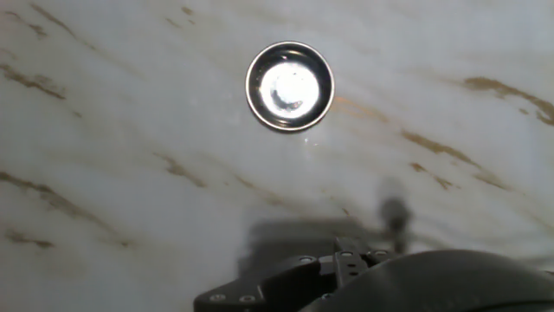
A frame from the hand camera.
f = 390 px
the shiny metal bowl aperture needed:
7.8 cm
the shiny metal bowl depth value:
35.4 cm
